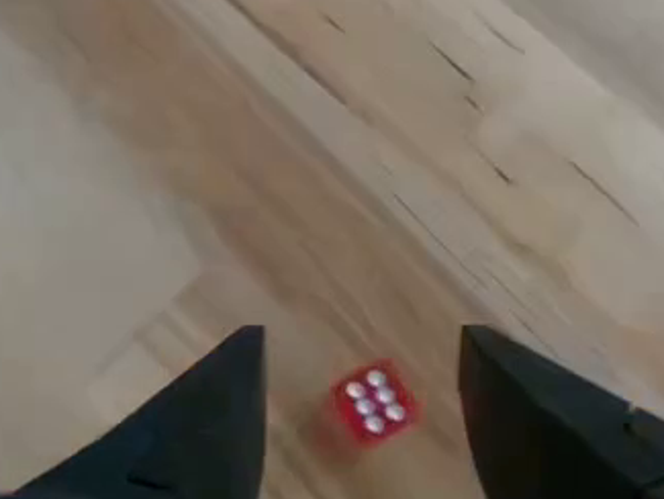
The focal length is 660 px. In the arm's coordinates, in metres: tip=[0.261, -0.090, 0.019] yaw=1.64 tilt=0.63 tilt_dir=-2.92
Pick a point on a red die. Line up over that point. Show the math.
Red die: at (370, 395)
Spot straight below the gripper: (378, 363)
Error right in the image ≈ -0.001 m
Error up in the image ≈ -0.006 m
Image right, in the arm's axes = (cos(yaw), sin(yaw)) = (cos(1.64), sin(1.64)) = (-0.069, 0.998)
Image up, in the arm's axes = (-sin(yaw), cos(yaw)) = (-0.998, -0.069)
Move = error right · image right + error up · image up = -0.001 · (-0.069, 0.998) + (-0.006) · (-0.998, -0.069) = (0.006, -0.001) m
Goal = tip + move = (0.261, -0.090) + (0.006, -0.001) = (0.267, -0.091) m
Distance to move = √(0.006² + (-0.001)²) = 0.006 m
Lined up to begin with (within 0.02 m)? 0.006 < 0.02, so yes
